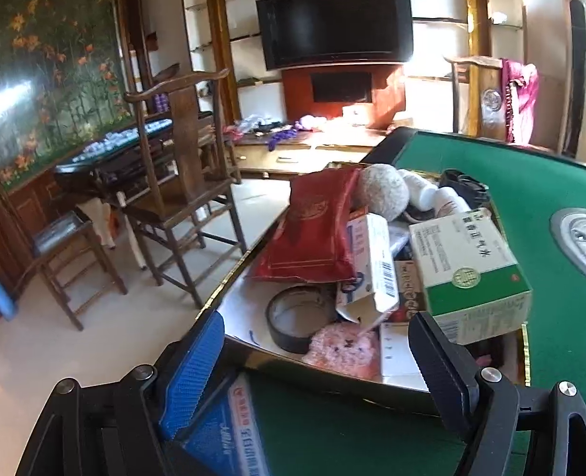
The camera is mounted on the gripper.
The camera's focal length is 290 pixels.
Is pixel (294, 325) farther from the camera than pixel (97, 187), or is it the other way around?
pixel (97, 187)
From where the camera sits, does pixel (138, 287) lie nearer than pixel (481, 349)?
No.
Say whether pixel (131, 428) is located less than 30 millimetres from the camera that shot this.
No.
what depth is pixel (354, 307) at
Answer in millimeters. A rough figure will do.
176
Depth to pixel (317, 377), please. Answer in millimeters. A rough figure will do.
159
